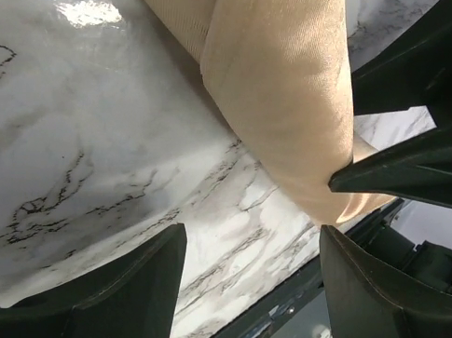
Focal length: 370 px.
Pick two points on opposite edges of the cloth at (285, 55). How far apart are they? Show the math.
Real span: about 5.0 cm
Endpoints: (216, 104), (344, 15)
Span in the image = sqrt((344 - 216)^2 + (104 - 15)^2) = 156 px
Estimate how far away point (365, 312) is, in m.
0.081
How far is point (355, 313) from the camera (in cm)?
9.0
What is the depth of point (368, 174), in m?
0.163
